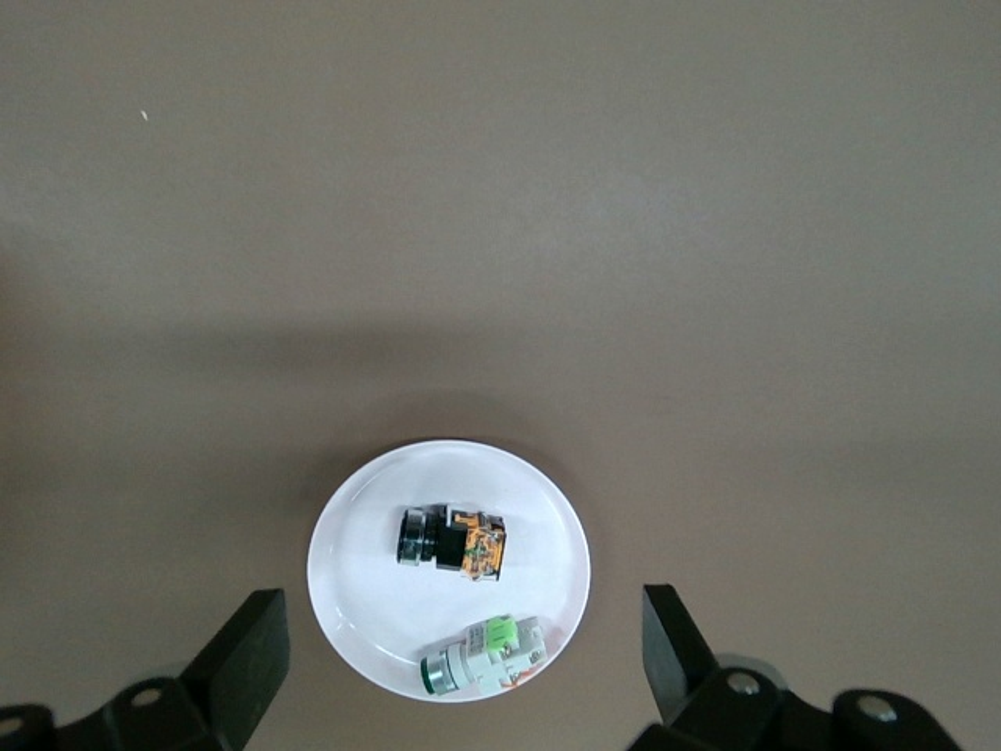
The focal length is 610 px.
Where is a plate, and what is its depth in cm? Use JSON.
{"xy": [383, 610], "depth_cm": 41.3}
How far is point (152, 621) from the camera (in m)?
0.411
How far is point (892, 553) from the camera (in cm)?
42.0
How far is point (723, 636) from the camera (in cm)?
42.7
